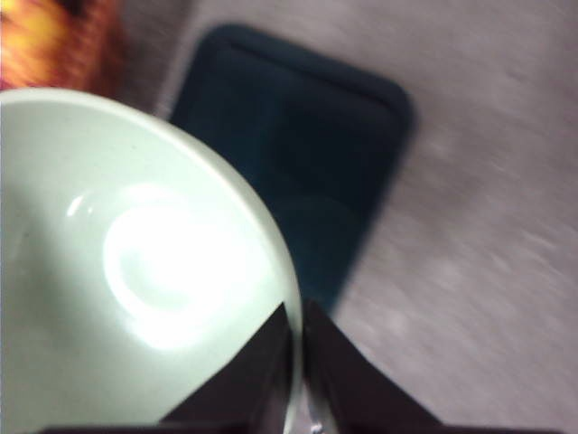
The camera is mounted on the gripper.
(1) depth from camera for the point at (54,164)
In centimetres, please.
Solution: Its depth is about 13.7 cm.
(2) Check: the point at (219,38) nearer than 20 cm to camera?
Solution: no
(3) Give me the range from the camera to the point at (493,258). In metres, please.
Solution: Around 0.244 m.
